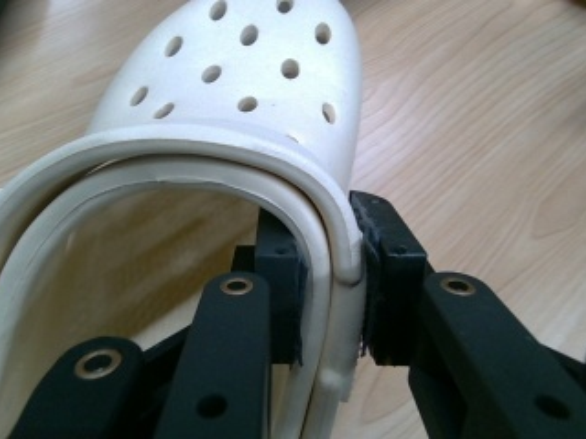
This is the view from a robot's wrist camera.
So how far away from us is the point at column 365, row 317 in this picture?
About 0.086m from the camera.
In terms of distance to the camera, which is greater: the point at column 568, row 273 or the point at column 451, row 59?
The point at column 451, row 59 lies farther out.
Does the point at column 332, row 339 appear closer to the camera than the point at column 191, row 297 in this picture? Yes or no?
yes
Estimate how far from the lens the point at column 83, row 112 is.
The camera is 0.203m from the point at column 83, row 112.
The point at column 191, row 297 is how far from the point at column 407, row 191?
Looks like 0.132m.
